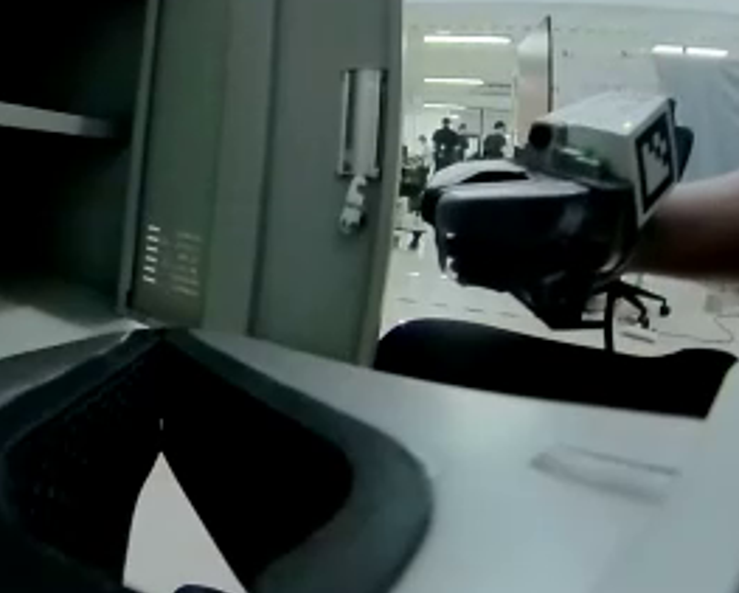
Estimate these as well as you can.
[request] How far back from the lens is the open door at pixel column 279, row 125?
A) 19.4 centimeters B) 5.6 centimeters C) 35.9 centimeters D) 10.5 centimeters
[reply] C
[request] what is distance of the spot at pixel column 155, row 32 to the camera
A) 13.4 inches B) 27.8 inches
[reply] A
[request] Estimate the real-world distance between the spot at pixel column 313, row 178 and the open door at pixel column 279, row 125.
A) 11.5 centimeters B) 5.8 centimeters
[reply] B
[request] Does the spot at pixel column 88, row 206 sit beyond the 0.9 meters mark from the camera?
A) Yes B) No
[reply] B
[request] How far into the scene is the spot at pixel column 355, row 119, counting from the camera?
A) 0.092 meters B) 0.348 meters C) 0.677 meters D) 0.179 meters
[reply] B
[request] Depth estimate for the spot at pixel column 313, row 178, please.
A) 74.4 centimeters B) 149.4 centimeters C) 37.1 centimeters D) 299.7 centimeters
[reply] C
